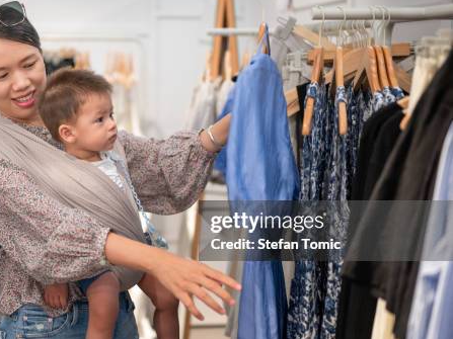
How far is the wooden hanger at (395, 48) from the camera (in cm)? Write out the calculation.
Edge pixels: (307, 53), (413, 49)
Actual size ≈ 25.9 cm
Apparent size = sqrt((413 - 307)^2 + (53 - 49)^2) = 106 px
Focal length ≈ 660 px
Distance = focal length * actual size / apparent size = 660 * 25.9 / 106 = 161.3 cm
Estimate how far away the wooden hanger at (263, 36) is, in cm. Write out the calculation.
Edge pixels: (262, 22), (265, 54)
Actual size ≈ 7.1 cm
Apparent size = sqrt((265 - 262)^2 + (54 - 22)^2) = 32 px
Distance = focal length * actual size / apparent size = 660 * 7.1 / 32 = 146.4 cm
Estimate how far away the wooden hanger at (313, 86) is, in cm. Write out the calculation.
Edge pixels: (320, 47), (304, 135)
Actual size ≈ 19.7 cm
Apparent size = sqrt((320 - 304)^2 + (135 - 47)^2) = 89 px
Distance = focal length * actual size / apparent size = 660 * 19.7 / 89 = 146.1 cm
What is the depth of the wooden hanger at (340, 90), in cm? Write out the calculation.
Edge pixels: (338, 46), (343, 134)
Actual size ≈ 19.7 cm
Apparent size = sqrt((343 - 338)^2 + (134 - 46)^2) = 88 px
Distance = focal length * actual size / apparent size = 660 * 19.7 / 88 = 147.8 cm
